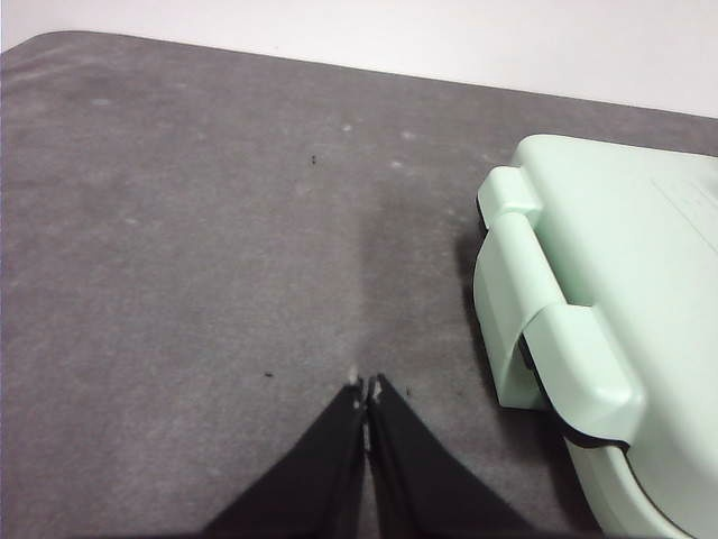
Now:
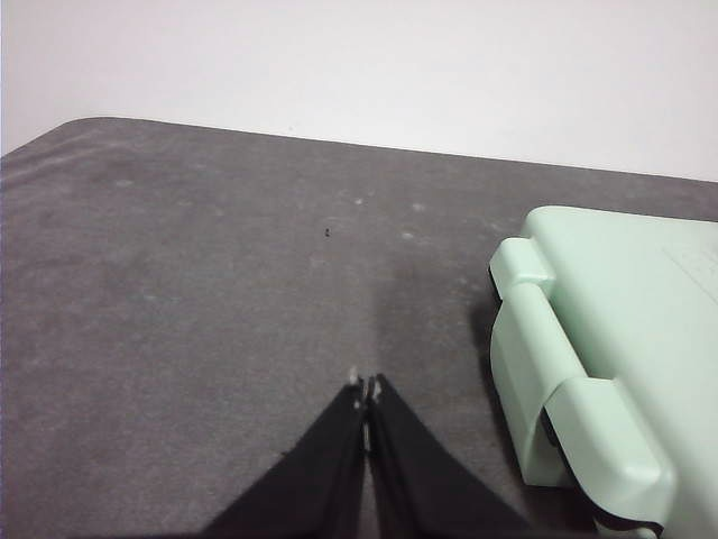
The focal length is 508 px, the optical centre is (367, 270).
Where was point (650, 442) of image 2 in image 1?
[622, 366]
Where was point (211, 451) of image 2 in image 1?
[195, 372]
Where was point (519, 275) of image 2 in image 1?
[507, 205]
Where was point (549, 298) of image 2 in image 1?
[534, 227]
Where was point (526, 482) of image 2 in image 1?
[502, 404]
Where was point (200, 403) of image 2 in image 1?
[183, 326]
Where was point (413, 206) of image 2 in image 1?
[403, 134]
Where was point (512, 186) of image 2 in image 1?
[505, 116]
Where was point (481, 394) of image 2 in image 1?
[463, 322]
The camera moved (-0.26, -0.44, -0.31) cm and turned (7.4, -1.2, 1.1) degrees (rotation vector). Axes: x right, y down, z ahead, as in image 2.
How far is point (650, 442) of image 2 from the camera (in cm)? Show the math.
In image 1: (622, 366)
Lens distortion: small
Without the rotation = (622, 366) rotated by (-7.4, 1.2, -1.1) degrees = (647, 432)
Disparity in y = 432 − 442 = -10 px
Pixels from centre = 432 − 270 = 162 px
Depth = (focal length × move down − pixels from centre × move ahead) ÷ disparity = (508 × (-0.44) − 162 × (-0.31)) ÷ (-10) = (-223.52 − (-50.22)) ÷ (-10) = -173.3 ÷ (-10) = 17.3 cm
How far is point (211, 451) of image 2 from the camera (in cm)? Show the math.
In image 1: (195, 372)
Lens distortion: small
Without the rotation = (195, 372) rotated by (-7.4, 1.2, -1.1) degrees = (204, 445)
Disparity in x = 204 − 211 = -7 px, too small to triangulate
Depth ≈ 25.0 cm
